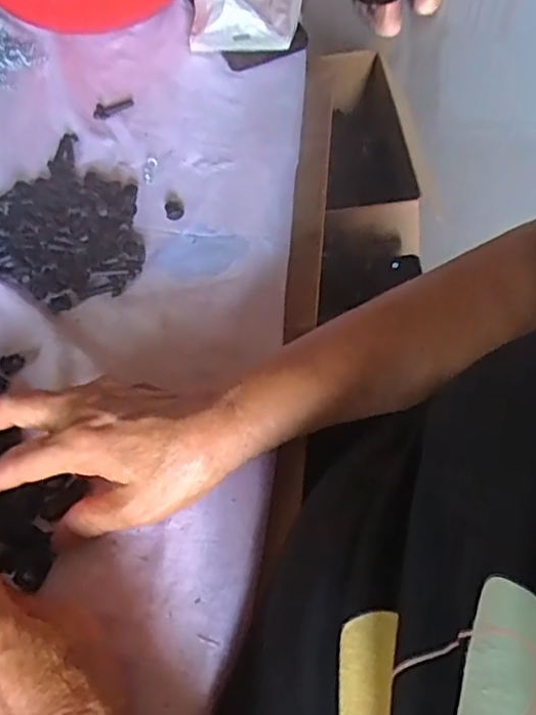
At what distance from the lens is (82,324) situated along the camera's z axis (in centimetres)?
43.3

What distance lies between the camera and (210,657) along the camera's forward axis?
32.8 cm

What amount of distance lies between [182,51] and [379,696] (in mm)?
529

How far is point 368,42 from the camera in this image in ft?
4.411

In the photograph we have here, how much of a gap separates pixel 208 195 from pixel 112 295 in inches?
4.37

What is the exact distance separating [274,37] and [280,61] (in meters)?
0.020

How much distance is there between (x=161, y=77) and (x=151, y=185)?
13.1 cm

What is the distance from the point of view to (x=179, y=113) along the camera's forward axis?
53.2 centimetres

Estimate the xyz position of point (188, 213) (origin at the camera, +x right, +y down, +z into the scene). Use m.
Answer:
(-0.060, -0.108, 0.476)

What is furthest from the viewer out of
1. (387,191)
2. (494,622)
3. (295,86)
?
(387,191)

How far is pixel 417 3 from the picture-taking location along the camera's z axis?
125.1 centimetres

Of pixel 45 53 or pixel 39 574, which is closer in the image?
pixel 39 574

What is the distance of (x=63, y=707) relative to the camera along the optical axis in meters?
0.270

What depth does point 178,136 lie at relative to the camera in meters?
0.518

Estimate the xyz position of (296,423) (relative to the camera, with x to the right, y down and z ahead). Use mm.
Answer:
(15, 35, 338)

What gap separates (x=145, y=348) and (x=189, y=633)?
0.180 meters

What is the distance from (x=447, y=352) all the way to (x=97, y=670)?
235 mm

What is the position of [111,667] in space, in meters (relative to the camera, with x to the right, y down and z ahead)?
(-0.073, 0.145, 0.292)

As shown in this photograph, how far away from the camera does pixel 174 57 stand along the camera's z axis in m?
0.565

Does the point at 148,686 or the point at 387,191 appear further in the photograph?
the point at 387,191

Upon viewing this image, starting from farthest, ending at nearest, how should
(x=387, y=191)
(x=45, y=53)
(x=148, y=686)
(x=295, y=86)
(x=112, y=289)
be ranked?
(x=387, y=191)
(x=45, y=53)
(x=295, y=86)
(x=112, y=289)
(x=148, y=686)

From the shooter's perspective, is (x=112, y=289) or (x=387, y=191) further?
(x=387, y=191)

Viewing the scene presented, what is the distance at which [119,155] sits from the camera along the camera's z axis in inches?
20.21
